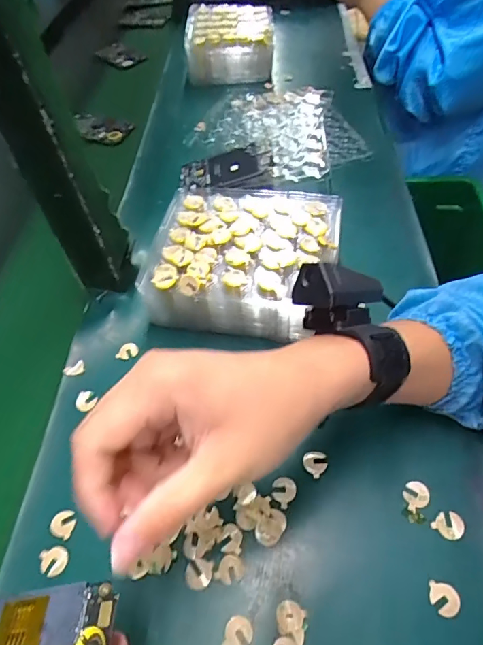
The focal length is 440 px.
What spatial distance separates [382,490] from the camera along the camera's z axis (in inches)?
12.80

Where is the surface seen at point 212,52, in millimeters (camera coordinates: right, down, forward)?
(-48, -441, 703)

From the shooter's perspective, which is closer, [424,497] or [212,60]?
[424,497]

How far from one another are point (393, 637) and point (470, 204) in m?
0.722

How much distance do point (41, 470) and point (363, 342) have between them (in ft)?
0.904

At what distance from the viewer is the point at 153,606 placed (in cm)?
29.0

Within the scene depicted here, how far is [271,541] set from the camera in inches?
12.12

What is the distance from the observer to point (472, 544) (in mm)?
299

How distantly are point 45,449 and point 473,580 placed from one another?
328mm

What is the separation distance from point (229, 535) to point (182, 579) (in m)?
0.041

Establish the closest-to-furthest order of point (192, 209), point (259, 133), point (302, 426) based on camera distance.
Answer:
1. point (302, 426)
2. point (192, 209)
3. point (259, 133)

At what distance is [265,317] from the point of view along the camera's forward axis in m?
0.383

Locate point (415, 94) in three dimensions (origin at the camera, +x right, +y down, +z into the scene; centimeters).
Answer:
(27.4, -35.9, 68.3)

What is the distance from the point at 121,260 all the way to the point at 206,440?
0.866 feet

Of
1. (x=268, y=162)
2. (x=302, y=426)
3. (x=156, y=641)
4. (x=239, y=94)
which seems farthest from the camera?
(x=239, y=94)

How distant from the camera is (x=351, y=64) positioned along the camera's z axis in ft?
2.443

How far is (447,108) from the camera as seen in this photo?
0.668 metres

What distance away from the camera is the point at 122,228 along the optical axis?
0.430m

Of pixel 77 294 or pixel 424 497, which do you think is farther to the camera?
pixel 77 294

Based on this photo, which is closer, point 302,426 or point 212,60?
point 302,426

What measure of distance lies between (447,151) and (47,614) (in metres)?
0.863

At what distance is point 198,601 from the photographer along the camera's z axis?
29.1 centimetres

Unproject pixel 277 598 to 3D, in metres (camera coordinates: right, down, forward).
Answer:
(0.023, 0.180, 0.290)
